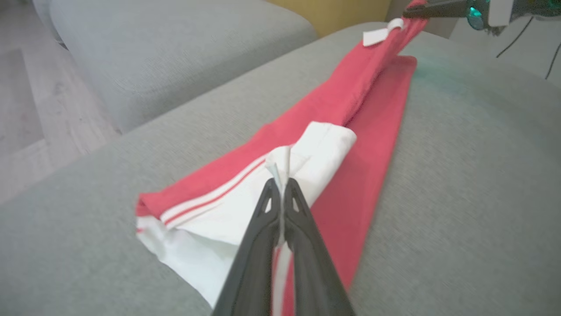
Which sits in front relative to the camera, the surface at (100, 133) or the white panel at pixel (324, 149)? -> white panel at pixel (324, 149)
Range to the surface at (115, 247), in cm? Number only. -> 17.8
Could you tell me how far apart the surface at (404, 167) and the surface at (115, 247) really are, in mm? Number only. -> 282
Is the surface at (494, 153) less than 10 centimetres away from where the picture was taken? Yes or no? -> No
